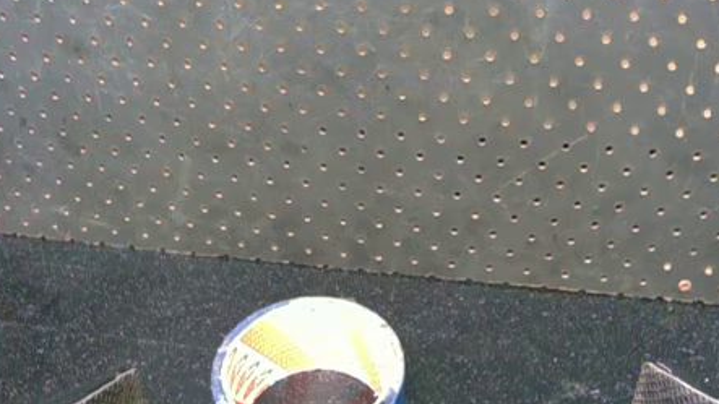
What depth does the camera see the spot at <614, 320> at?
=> 0.326 m
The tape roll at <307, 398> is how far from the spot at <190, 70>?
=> 0.219 m
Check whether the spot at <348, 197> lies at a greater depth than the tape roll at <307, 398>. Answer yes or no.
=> yes
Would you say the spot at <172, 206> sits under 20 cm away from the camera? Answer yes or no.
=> no
